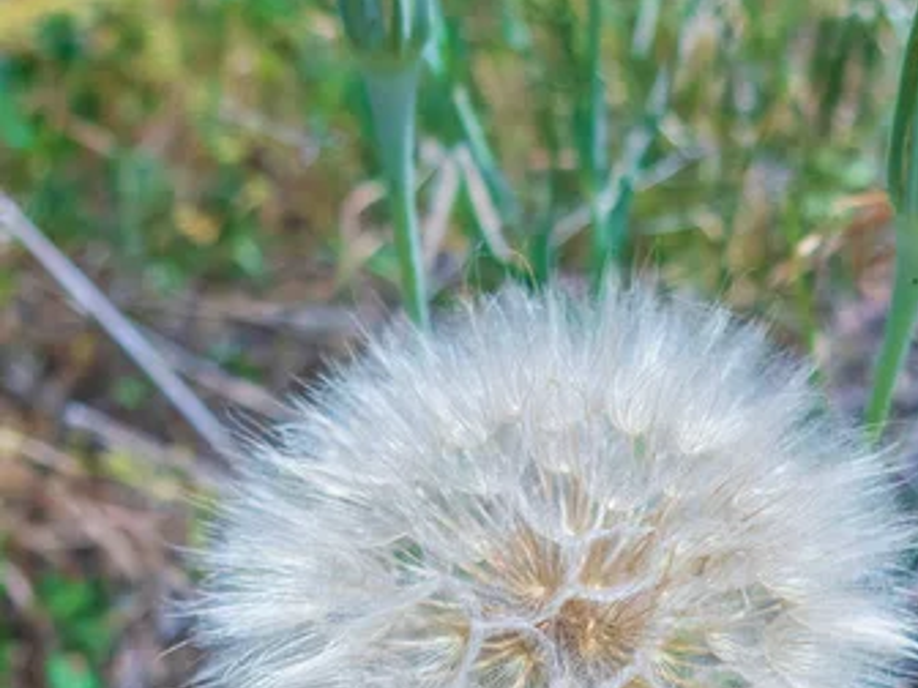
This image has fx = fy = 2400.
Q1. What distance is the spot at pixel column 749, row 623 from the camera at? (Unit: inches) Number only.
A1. 12.1

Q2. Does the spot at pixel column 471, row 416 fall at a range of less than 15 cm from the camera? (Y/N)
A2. N.

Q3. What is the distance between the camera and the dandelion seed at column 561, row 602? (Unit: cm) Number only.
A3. 30.2

